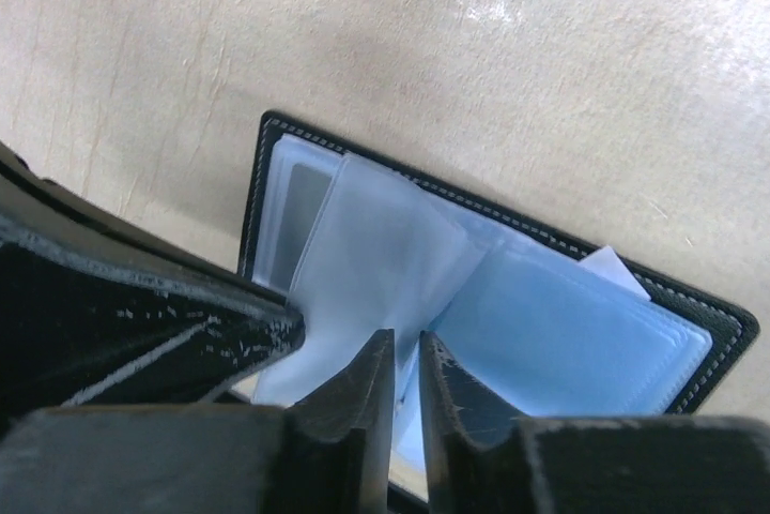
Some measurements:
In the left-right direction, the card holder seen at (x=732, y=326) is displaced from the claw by 3.4 in to the right.
